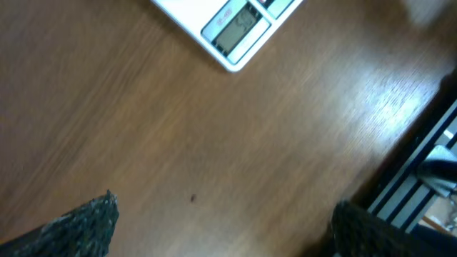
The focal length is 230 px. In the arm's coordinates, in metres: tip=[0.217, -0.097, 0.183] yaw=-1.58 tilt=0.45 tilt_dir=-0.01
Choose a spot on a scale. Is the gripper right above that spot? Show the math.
Scale: at (232, 25)
Going straight down, the gripper lands at: (227, 155)
Gap right in the image ≈ 0.004 m
Gap up in the image ≈ 0.153 m
Image right, in the arm's axes = (cos(yaw), sin(yaw)) = (cos(-1.58), sin(-1.58)) = (-0.009, -1.000)
Image up, in the arm's axes = (-sin(yaw), cos(yaw)) = (1.000, -0.009)
Move = gap right × image right + gap up × image up = 0.004 × (-0.009, -1.000) + 0.153 × (1.000, -0.009) = (0.153, -0.005) m
New position = tip + move = (0.217, -0.097) + (0.153, -0.005) = (0.370, -0.102) m
Distance to move = √(0.153² + (-0.005)²) = 0.153 m
Lined up (within 0.02 m)? 0.153 ≥ 0.02, so no
